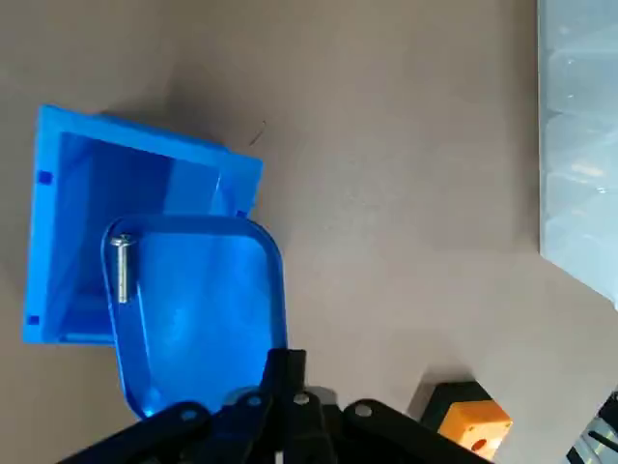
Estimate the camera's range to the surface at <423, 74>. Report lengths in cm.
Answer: 30.2 cm.
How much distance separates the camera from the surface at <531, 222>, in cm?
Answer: 40.7 cm.
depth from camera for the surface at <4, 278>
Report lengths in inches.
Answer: 10.9 in.
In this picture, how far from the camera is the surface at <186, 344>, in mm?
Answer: 182 mm.
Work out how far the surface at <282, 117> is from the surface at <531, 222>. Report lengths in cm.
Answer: 30.1 cm.
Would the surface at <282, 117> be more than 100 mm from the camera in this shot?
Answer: Yes.
